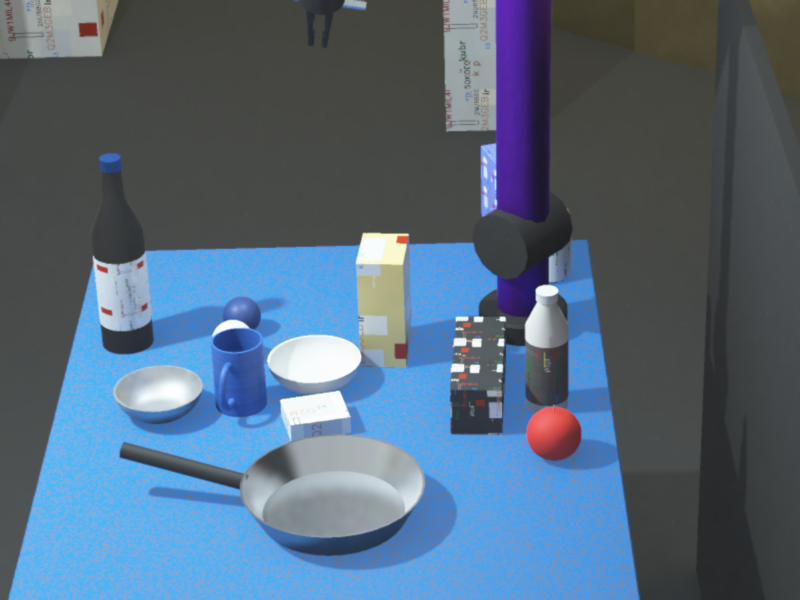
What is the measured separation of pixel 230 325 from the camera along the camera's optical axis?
3.33m

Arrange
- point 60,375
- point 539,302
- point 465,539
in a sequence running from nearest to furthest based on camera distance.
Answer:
point 465,539 → point 539,302 → point 60,375

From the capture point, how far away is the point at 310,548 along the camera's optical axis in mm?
2917

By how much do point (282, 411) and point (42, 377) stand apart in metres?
1.52

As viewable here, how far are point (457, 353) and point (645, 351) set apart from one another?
147.8 cm

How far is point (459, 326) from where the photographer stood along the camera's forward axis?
328.5 cm

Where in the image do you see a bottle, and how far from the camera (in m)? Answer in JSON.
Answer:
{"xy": [120, 267], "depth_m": 3.318}

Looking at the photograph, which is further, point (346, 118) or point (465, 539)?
point (346, 118)

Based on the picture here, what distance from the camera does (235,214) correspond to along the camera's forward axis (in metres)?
5.22

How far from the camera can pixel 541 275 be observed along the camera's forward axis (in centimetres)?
335.7

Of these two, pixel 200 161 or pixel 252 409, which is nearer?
pixel 252 409

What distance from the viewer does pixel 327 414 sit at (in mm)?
3173

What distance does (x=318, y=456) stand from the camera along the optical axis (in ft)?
10.14

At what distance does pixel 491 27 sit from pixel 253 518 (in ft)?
8.65

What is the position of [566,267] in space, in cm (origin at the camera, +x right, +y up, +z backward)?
(25.4, 5.0, -352.9)

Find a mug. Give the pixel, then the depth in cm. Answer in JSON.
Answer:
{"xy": [239, 372], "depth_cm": 319.1}

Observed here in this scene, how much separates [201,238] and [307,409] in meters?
1.99

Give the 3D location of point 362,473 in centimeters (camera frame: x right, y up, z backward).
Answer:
(-5.0, -23.2, -308.4)

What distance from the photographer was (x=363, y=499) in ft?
9.94
